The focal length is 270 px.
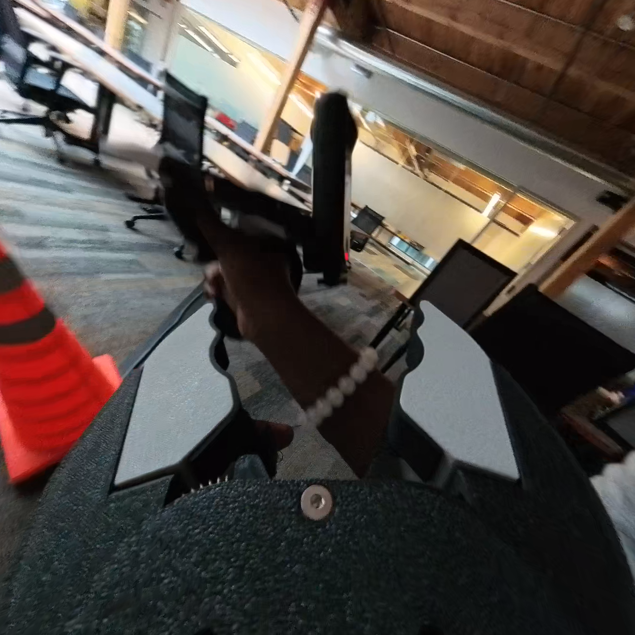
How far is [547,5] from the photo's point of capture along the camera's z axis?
8.948 ft

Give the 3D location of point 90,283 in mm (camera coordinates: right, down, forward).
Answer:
(-1156, -174, 1357)

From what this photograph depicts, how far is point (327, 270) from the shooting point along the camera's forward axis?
19.6 cm

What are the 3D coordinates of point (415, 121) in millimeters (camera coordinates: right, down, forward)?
(1691, -3368, 4580)

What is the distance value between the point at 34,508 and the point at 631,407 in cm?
183.8

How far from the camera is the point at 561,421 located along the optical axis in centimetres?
111.3

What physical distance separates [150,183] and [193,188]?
339.3 cm

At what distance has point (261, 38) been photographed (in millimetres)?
4948

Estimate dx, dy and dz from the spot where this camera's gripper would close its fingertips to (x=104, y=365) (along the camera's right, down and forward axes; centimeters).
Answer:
(-74.4, 17.7, 78.7)

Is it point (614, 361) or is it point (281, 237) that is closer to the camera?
point (281, 237)

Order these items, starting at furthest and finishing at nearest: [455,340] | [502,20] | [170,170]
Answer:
[502,20] > [170,170] > [455,340]

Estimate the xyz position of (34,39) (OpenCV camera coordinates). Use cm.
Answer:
(-220.6, -216.7, 207.7)

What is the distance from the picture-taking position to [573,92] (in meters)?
3.406

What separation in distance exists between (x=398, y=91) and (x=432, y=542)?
6174mm

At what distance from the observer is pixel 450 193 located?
464.8 cm

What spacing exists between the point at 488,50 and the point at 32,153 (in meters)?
5.360

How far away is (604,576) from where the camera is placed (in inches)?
1.71

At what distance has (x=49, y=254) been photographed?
4.474ft

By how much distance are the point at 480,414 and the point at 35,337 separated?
2.616ft

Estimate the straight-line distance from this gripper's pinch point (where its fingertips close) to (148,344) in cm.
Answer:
136.8

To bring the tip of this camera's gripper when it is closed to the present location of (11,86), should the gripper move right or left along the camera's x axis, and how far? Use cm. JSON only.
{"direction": "left", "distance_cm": 219.2}

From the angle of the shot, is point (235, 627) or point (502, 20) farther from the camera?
point (502, 20)

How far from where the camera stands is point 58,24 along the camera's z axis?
4.263 meters

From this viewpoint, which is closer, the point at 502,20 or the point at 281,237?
the point at 281,237

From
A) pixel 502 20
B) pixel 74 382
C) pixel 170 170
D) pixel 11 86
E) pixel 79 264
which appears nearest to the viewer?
pixel 170 170

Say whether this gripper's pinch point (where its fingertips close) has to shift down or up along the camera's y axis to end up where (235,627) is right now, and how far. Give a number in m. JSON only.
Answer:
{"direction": "down", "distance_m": 0.052}

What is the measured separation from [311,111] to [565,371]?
5626 mm
